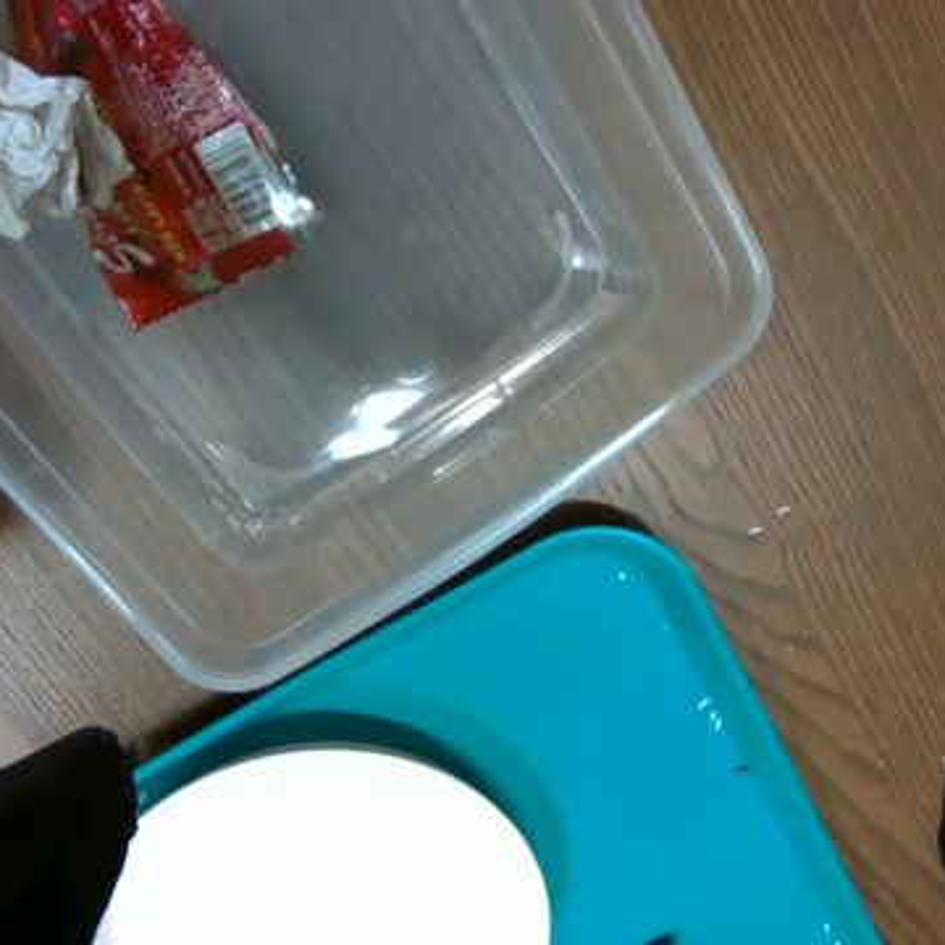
Input: Quick one: fingertip distance to the red wrapper? I need it in centimeters. Reply in plain English.
Output: The red wrapper sits 22.6cm from the gripper's fingertips.
